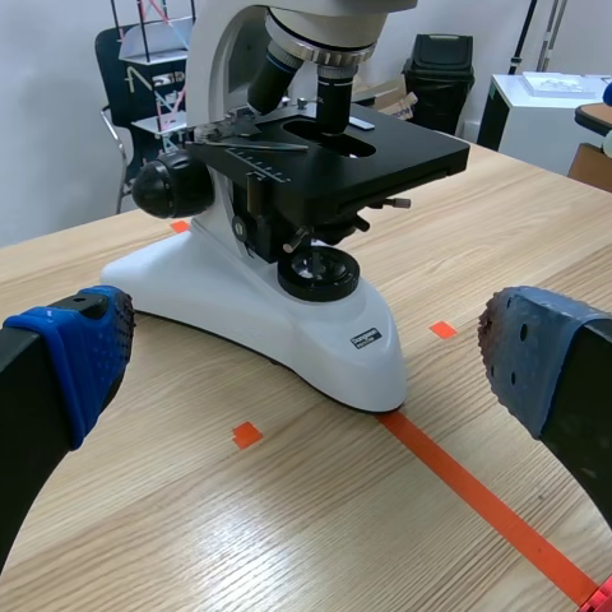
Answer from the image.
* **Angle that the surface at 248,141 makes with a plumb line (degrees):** 87
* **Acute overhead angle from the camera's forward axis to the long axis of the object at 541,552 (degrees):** 39
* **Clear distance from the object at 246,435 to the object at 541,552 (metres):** 0.09
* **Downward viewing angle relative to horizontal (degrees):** 38
